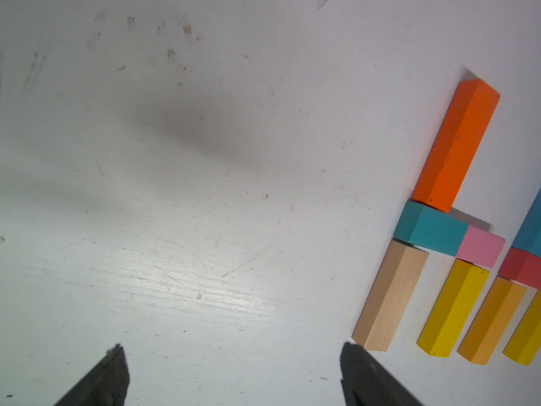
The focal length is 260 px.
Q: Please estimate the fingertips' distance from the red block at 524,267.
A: 12.8 in.
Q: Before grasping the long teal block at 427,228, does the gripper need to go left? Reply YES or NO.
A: NO.
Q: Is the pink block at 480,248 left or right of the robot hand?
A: Right.
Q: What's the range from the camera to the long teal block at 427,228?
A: 7.8 in.
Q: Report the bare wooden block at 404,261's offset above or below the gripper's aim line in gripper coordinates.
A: Down 1.3 in.
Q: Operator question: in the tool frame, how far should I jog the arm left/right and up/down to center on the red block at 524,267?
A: Right 11.1 in and down 2.8 in.
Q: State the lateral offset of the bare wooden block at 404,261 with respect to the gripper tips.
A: Right 5.1 in.
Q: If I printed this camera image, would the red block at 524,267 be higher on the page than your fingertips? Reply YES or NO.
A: YES.
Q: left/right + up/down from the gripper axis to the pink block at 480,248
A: Right 8.3 in and down 1.6 in.
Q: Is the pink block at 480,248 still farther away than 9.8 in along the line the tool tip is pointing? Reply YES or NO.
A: NO.
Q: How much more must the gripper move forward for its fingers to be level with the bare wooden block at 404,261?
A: 4.0 in.
